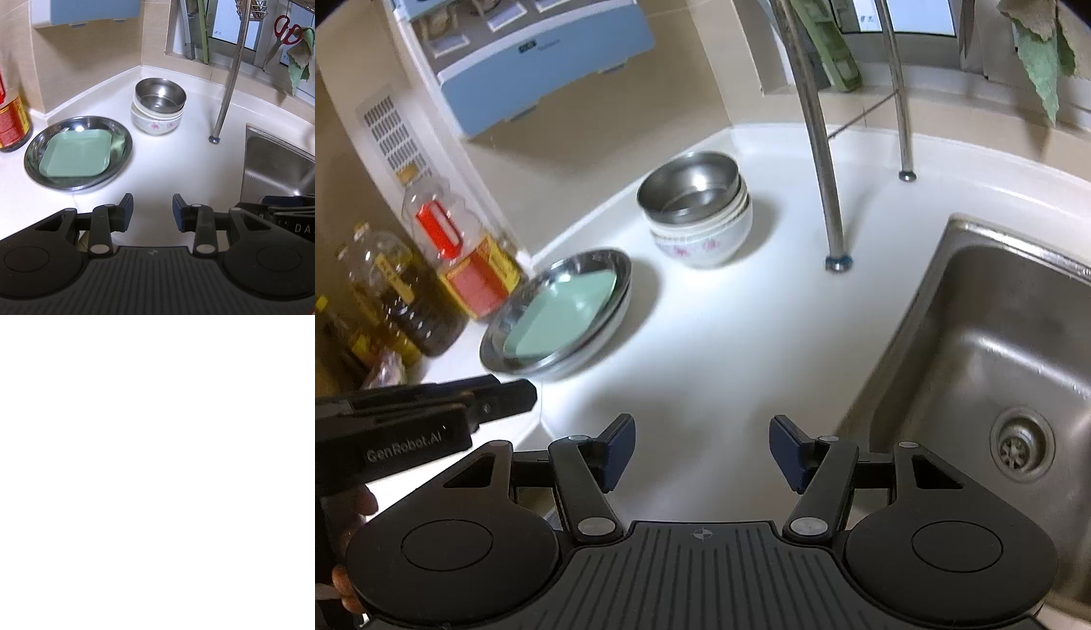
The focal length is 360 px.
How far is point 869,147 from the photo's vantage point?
480 mm

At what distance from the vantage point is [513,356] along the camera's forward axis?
0.392 meters

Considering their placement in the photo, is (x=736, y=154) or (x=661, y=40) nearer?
(x=661, y=40)

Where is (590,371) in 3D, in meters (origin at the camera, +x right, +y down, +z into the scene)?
(-0.114, 0.033, 0.375)

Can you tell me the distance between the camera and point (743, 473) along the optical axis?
25.1 centimetres

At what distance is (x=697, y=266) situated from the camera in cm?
40.2

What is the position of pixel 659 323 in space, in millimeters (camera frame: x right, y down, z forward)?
(-43, -17, 391)

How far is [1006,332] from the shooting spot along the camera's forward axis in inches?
15.24

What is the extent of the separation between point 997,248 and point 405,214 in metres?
0.816

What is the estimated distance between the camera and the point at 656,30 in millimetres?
458

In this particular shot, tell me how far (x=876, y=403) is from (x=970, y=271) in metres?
0.262

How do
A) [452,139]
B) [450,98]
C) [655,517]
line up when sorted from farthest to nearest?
[452,139] > [450,98] > [655,517]

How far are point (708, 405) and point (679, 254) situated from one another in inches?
6.57

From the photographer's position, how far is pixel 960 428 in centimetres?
38.2

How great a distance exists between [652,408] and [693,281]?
0.555 feet

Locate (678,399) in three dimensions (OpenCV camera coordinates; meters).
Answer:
(-0.018, 0.052, 0.315)

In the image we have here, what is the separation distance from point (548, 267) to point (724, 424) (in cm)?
34.0

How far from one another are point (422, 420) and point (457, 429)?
20 mm

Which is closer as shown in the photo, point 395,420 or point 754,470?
point 395,420

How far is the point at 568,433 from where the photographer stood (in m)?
0.325

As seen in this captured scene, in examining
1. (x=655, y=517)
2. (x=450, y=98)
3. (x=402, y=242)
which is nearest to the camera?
(x=655, y=517)

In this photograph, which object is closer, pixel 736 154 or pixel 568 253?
pixel 568 253

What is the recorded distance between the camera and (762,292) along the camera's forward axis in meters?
0.374
